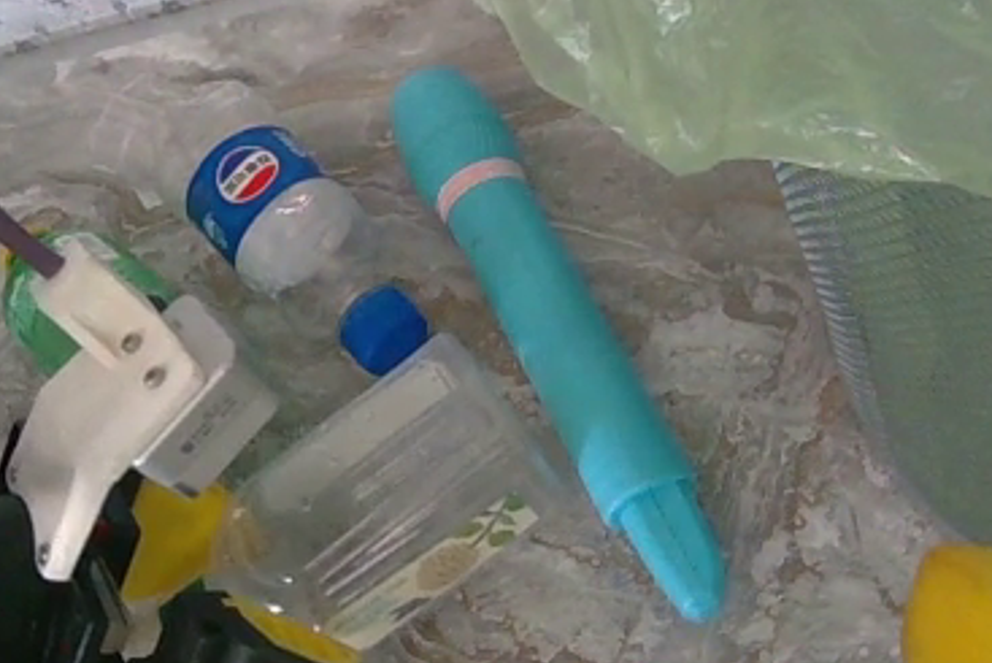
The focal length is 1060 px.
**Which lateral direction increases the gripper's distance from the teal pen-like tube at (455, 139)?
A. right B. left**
B

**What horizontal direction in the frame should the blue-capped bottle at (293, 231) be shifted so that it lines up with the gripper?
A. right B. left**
A

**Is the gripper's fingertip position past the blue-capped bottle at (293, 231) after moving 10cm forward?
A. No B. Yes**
A

